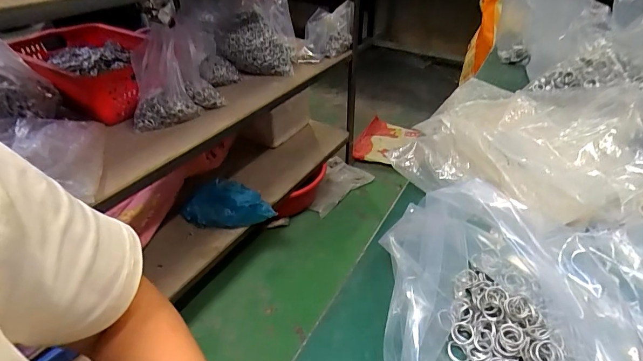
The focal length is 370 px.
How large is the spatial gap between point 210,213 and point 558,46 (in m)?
1.04

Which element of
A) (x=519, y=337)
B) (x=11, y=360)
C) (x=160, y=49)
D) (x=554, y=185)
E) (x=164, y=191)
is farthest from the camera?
(x=164, y=191)

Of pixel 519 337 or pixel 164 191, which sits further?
pixel 164 191

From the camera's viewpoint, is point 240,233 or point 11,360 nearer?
point 11,360

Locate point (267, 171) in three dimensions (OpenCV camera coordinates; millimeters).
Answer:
(-209, -36, 1424)

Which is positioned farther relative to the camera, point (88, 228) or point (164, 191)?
point (164, 191)

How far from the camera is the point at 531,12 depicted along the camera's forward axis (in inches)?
35.48

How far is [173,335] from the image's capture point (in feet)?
1.01

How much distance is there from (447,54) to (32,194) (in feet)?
7.96

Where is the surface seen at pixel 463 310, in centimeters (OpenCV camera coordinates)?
(14.8, 13.6, 38.7)

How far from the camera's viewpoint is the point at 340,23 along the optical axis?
1182mm

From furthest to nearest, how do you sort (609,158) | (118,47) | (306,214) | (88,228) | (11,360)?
1. (306,214)
2. (118,47)
3. (609,158)
4. (88,228)
5. (11,360)

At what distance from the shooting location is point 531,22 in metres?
0.90

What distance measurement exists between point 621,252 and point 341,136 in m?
1.12

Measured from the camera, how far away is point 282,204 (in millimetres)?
1353

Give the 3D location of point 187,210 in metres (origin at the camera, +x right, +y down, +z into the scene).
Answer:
(-0.424, 0.095, 1.174)

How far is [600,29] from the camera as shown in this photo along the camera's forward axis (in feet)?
2.92

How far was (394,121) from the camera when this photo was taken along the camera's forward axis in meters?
2.26

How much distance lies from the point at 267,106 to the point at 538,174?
761 mm

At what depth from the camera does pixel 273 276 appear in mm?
1237

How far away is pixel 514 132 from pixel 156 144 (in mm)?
792

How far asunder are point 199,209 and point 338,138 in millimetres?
614

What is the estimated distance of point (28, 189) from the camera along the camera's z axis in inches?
8.68
